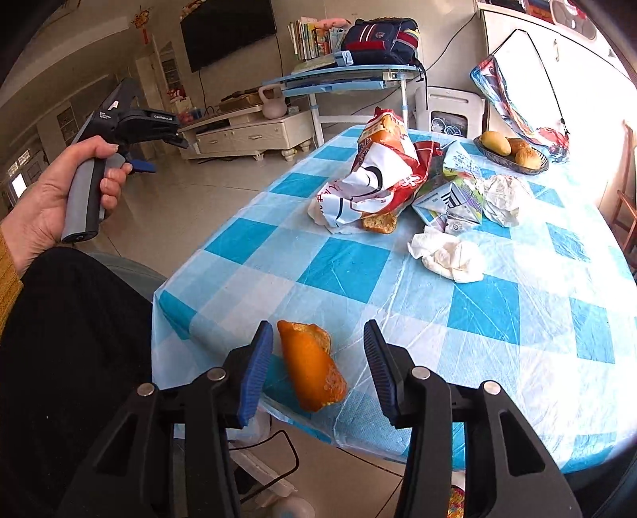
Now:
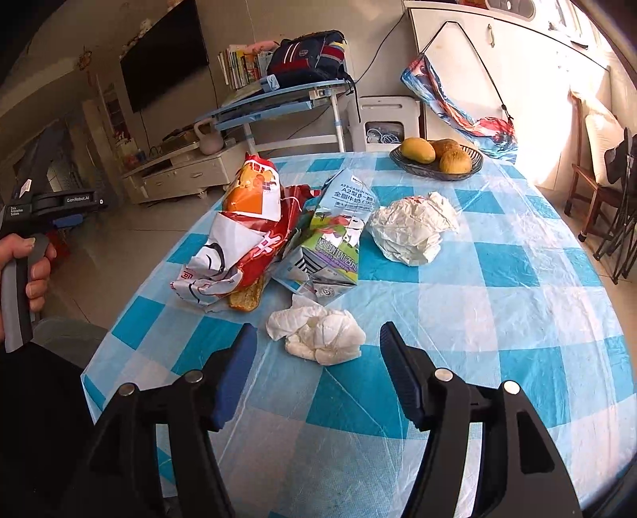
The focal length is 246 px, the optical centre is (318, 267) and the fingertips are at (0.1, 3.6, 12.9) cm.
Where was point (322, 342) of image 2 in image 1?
[458, 263]
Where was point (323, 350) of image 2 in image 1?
[457, 269]
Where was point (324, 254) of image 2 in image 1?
[465, 193]
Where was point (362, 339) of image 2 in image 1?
[484, 268]
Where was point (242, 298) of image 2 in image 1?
[379, 221]
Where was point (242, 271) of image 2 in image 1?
[393, 195]
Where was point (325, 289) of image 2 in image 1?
[455, 224]
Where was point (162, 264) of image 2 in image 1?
[264, 194]
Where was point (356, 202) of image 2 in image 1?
[468, 167]
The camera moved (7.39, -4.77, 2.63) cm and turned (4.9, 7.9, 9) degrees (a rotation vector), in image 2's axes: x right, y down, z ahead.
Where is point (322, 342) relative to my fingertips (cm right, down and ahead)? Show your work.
Same point in image 1: (458, 263)
Lens distortion: too large to triangulate
Depth by eye ~ 13.9 cm
Right of the camera ~ 0.2 cm
Down from the camera ~ 4.4 cm
Offset = (right, down, depth) - fingertips = (0.2, 4.4, 13.9) - (0.1, 3.6, 12.9) = (0.1, 0.8, 1.0) cm
Is that point where the fingertips would close? maybe
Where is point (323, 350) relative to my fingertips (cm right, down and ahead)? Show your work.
Same point in image 1: (457, 269)
Lens distortion: too large to triangulate
Depth by eye ~ 14.0 cm
Right of the camera ~ 0.3 cm
Down from the camera ~ 4.9 cm
Offset = (right, down, depth) - fingertips = (0.3, 4.9, 14.0) - (0.1, 3.6, 12.9) = (0.2, 1.3, 1.1) cm
Is that point where the fingertips would close? maybe
